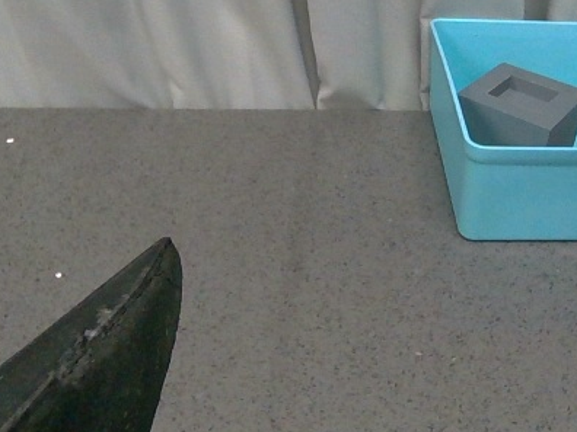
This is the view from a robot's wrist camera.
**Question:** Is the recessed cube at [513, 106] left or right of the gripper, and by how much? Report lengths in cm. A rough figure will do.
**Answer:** 12 centimeters right

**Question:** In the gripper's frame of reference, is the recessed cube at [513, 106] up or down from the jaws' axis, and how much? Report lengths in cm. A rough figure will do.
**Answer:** 15 centimeters down

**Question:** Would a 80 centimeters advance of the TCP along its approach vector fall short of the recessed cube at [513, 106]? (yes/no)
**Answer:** no

